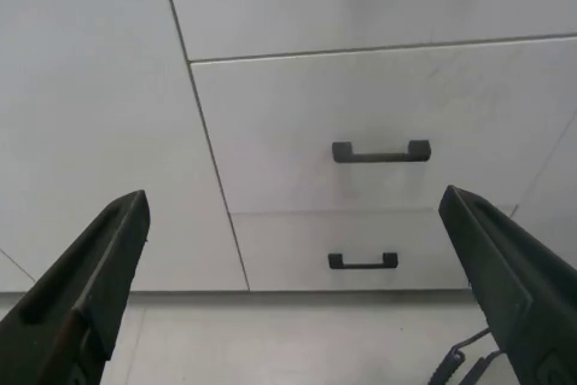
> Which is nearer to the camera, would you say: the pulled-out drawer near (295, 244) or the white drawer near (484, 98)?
white drawer
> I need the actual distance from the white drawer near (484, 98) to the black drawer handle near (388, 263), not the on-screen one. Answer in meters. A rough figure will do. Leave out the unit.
0.29
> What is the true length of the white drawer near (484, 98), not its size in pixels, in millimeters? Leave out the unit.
392
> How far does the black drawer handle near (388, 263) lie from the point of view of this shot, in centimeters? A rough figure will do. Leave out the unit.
62
